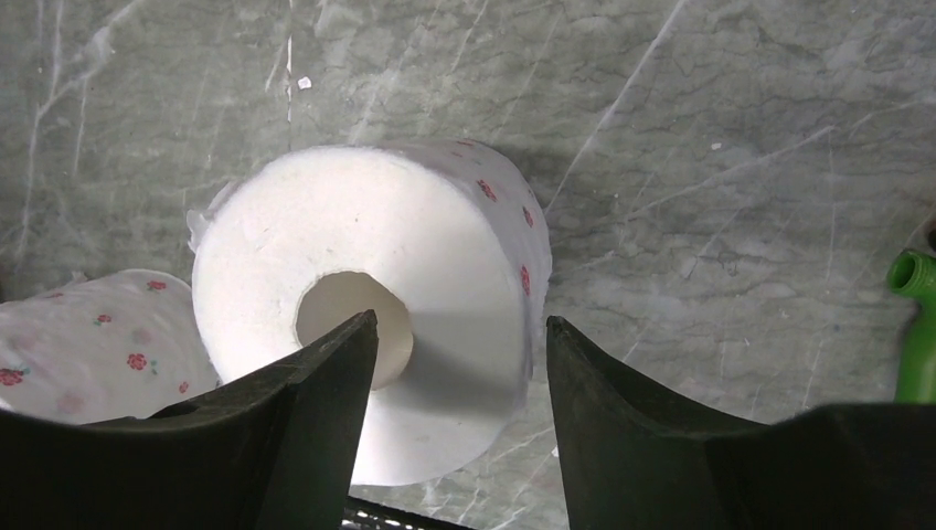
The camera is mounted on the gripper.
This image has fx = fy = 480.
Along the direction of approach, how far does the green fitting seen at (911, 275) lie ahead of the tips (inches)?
2.0

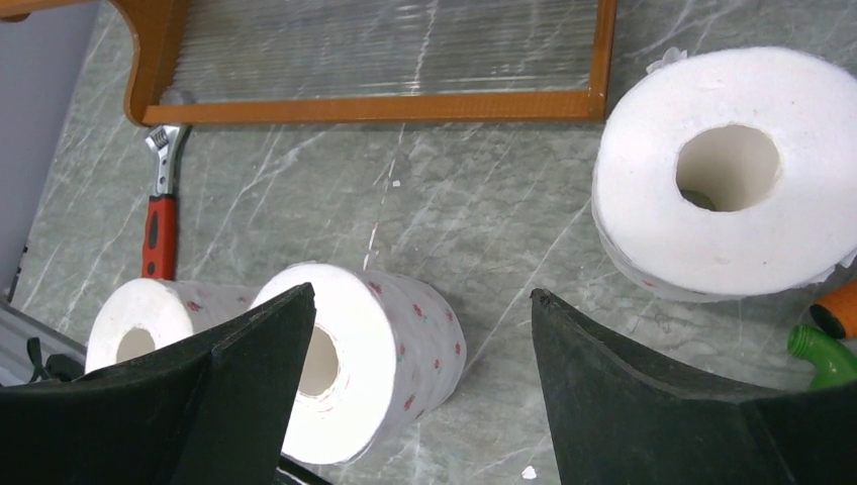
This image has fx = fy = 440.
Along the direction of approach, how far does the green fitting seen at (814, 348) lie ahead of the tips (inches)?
1.2

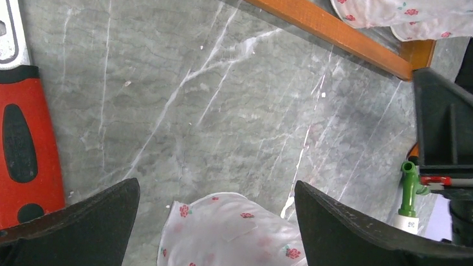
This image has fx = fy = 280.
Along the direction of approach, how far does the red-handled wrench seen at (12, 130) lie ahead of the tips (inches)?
0.6

